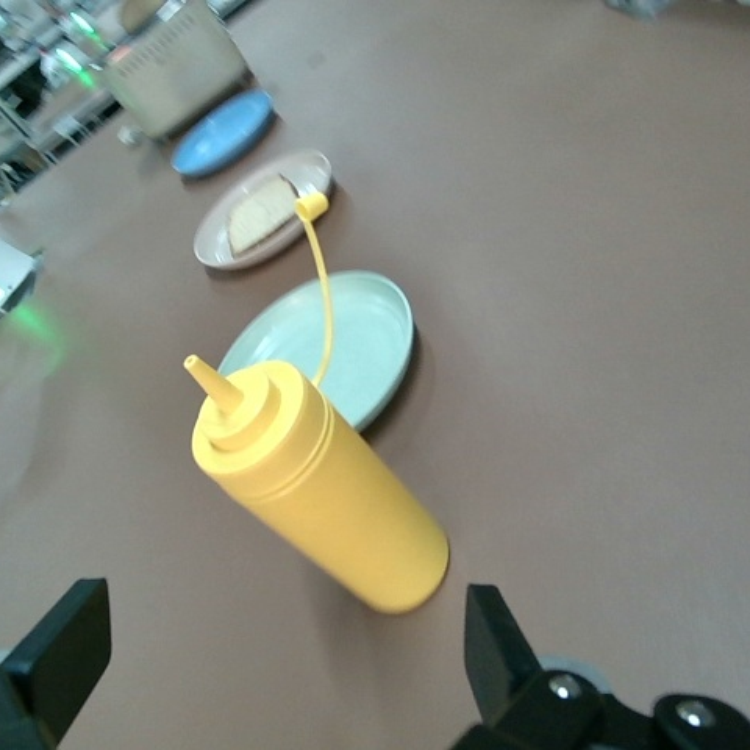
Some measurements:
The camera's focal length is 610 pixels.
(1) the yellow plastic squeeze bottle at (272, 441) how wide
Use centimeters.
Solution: ~5.8 centimeters
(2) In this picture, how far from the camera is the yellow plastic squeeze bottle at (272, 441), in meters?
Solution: ~0.244 meters
